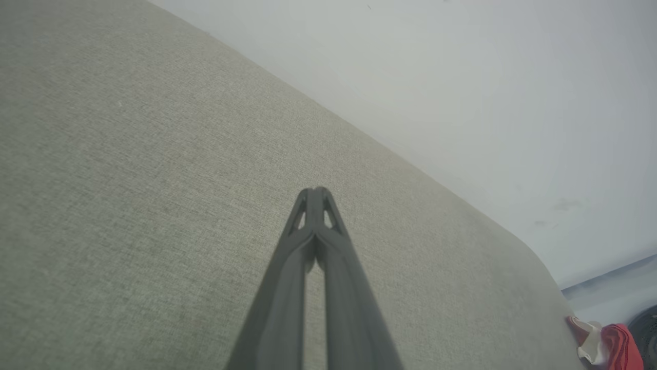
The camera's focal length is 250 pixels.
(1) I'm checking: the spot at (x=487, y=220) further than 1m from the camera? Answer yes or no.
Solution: No.
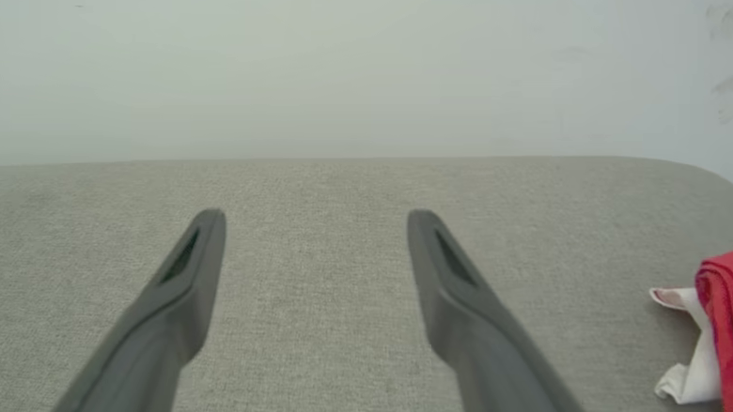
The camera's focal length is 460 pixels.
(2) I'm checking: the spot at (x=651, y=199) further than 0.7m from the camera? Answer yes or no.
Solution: No.
